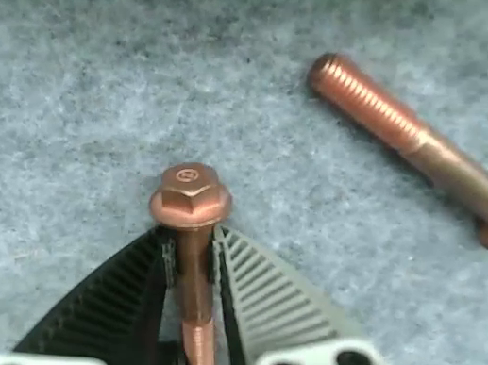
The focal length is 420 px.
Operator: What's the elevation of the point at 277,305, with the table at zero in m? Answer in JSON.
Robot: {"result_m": 0.029}
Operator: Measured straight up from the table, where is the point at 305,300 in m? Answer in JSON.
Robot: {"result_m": 0.028}
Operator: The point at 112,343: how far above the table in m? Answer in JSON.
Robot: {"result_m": 0.038}
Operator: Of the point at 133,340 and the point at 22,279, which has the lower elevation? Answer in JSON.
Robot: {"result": "point at 22,279"}
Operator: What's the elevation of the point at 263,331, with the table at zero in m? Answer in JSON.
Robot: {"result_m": 0.036}
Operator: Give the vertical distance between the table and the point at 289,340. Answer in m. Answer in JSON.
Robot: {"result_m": 0.039}
